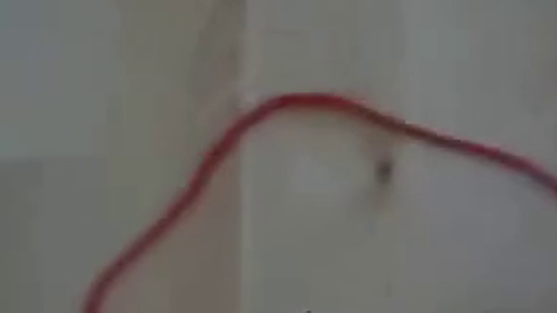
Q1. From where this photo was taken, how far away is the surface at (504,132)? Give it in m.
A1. 0.145 m

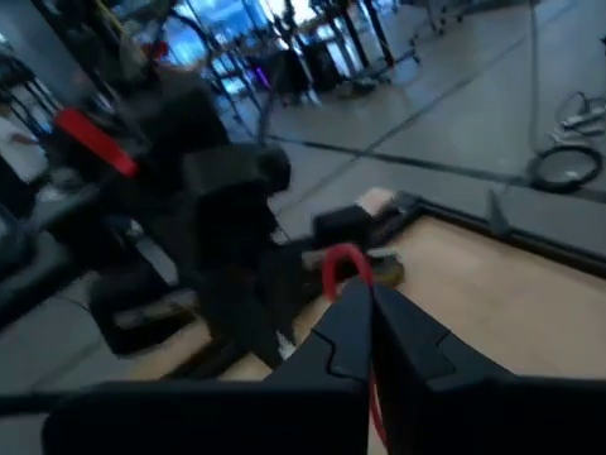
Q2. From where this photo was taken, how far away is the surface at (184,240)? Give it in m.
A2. 0.283 m

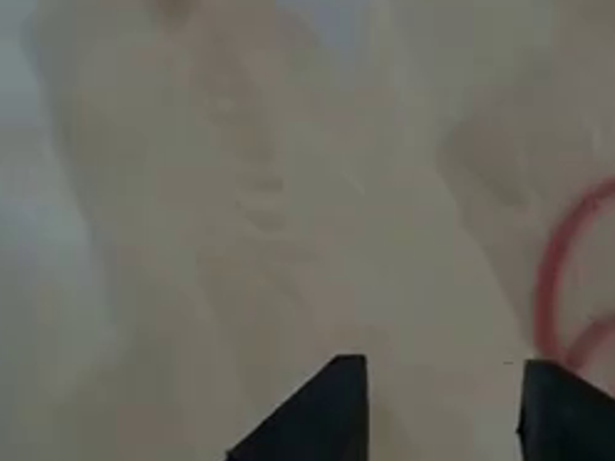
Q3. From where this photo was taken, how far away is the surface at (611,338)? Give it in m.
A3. 0.171 m

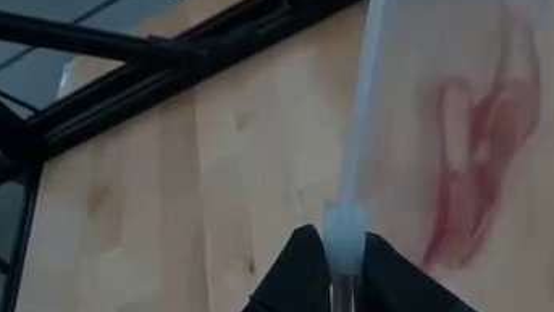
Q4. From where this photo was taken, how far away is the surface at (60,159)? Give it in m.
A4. 0.593 m

